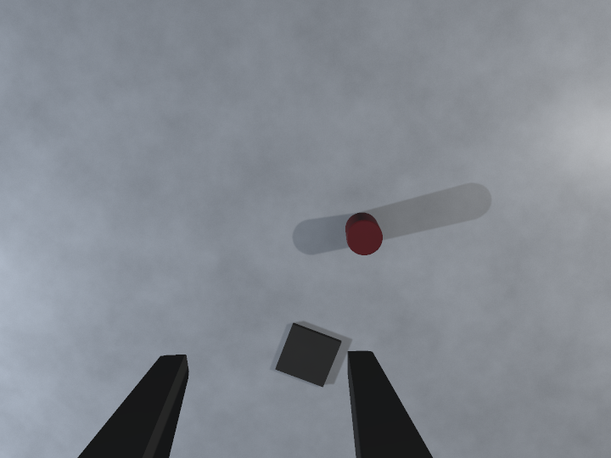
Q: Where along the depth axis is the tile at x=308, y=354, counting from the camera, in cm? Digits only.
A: 46.9
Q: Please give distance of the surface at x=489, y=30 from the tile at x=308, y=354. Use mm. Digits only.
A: 327
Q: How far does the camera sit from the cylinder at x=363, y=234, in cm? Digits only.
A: 40.7
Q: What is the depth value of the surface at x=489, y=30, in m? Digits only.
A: 0.412
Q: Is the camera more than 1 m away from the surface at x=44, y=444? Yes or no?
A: No.
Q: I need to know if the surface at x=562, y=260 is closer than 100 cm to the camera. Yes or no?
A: Yes.
